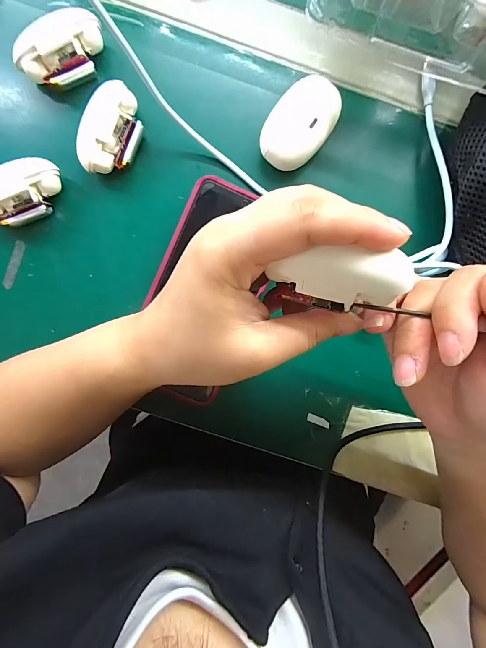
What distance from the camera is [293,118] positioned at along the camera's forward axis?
0.238 m

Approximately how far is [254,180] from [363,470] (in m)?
0.255

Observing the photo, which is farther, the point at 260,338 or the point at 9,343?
the point at 9,343

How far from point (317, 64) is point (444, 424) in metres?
0.278

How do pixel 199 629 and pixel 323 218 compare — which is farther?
pixel 199 629

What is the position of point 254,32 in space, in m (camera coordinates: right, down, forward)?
(0.009, -0.227, 0.258)

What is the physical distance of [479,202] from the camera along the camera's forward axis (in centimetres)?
23.0

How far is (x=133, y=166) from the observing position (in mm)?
262

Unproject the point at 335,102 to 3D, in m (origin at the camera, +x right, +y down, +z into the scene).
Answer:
(0.067, -0.162, 0.241)

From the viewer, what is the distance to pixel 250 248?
0.425ft

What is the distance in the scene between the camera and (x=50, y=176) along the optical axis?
0.809ft

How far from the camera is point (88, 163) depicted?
243 mm

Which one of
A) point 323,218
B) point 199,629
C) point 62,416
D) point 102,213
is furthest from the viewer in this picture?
point 102,213

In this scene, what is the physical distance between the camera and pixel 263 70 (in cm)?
25.8

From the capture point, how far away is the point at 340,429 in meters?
0.277

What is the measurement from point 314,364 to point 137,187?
0.203 metres

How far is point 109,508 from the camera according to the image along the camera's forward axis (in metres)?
0.183

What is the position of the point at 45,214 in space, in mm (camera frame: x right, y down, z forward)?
(-152, -85, 255)

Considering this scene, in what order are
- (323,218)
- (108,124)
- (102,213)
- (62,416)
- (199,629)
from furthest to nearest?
(102,213), (108,124), (62,416), (199,629), (323,218)

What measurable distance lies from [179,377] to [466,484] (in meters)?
0.194

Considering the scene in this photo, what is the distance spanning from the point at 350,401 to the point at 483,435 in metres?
0.112

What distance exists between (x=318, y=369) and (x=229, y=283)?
163 millimetres

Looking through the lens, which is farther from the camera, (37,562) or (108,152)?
(108,152)
